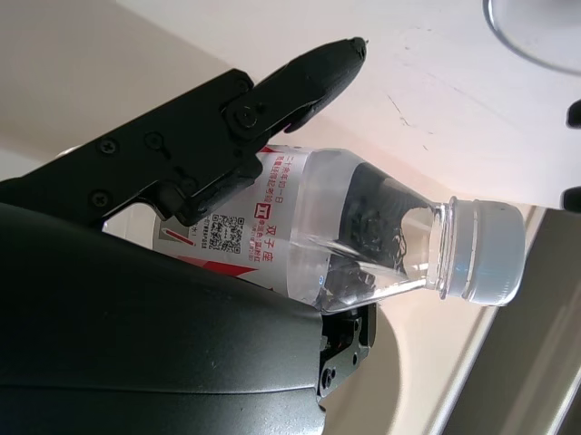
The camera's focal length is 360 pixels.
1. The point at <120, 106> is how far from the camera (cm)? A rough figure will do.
~61 cm
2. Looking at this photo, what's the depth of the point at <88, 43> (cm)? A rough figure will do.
~56 cm
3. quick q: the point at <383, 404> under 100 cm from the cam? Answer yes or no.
Yes
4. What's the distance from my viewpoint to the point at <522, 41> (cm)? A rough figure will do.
~23 cm
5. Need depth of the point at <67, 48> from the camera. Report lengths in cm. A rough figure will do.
~56 cm
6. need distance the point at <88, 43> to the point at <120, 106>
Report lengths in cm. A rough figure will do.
~10 cm
